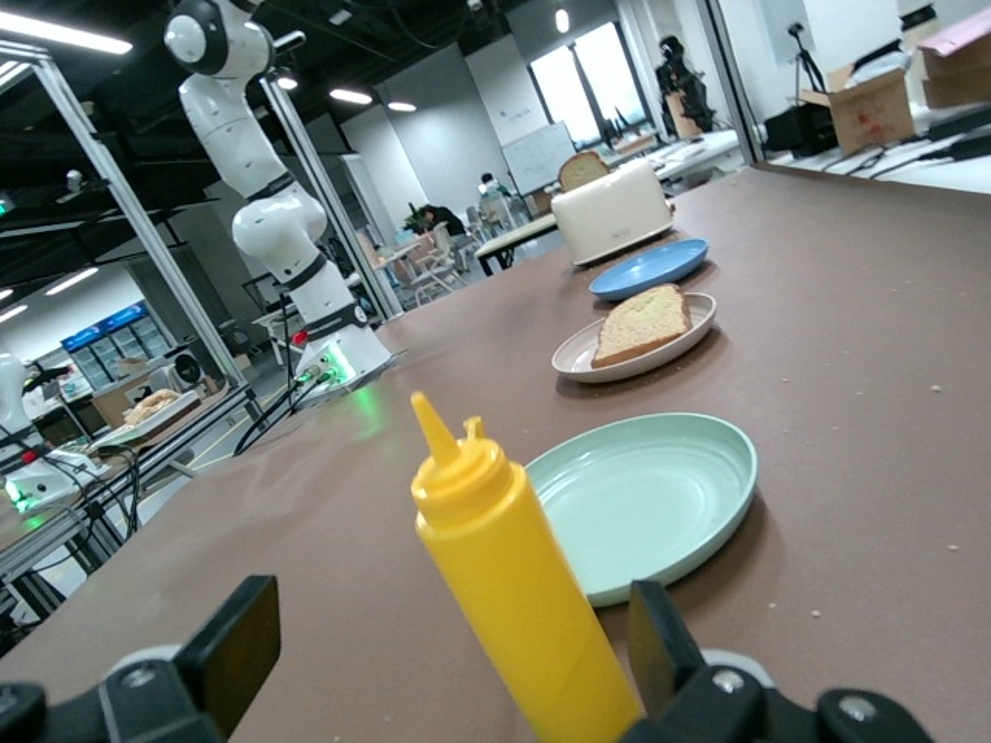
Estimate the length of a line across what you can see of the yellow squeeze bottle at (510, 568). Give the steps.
Actual span ≈ 4.4 cm
Opposite edges: (455, 597), (558, 545)
Span in pixels = sqrt((558 - 455)^2 + (597 - 545)^2) = 115 px
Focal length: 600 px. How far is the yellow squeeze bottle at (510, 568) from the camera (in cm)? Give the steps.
Distance = focal length * actual span / span in pixels = 600 * 4.4 / 115 = 23.0 cm
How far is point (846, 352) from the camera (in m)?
0.492
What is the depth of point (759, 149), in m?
1.576
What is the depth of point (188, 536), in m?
0.780
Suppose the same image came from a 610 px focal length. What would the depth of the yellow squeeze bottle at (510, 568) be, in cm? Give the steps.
Distance = focal length * actual span / span in pixels = 610 * 4.4 / 115 = 23.3 cm
